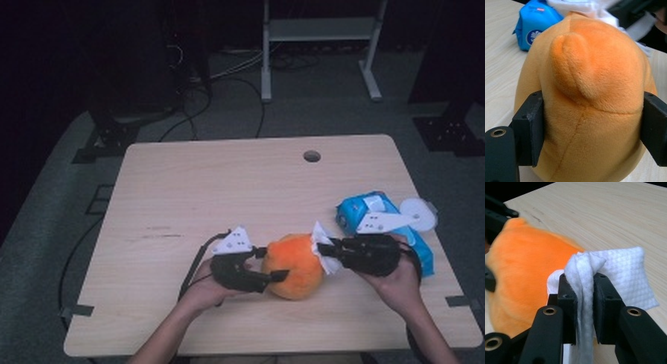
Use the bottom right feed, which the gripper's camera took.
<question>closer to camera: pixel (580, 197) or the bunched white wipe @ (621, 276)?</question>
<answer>the bunched white wipe @ (621, 276)</answer>
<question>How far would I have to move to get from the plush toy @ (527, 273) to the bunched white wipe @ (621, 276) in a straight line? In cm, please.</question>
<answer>6.0 centimetres</answer>
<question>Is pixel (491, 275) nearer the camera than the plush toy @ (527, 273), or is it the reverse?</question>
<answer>the plush toy @ (527, 273)</answer>
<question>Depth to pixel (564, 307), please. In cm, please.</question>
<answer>7.2 centimetres</answer>
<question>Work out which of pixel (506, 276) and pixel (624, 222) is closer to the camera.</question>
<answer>pixel (506, 276)</answer>
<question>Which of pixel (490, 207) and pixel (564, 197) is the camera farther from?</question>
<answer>pixel (564, 197)</answer>
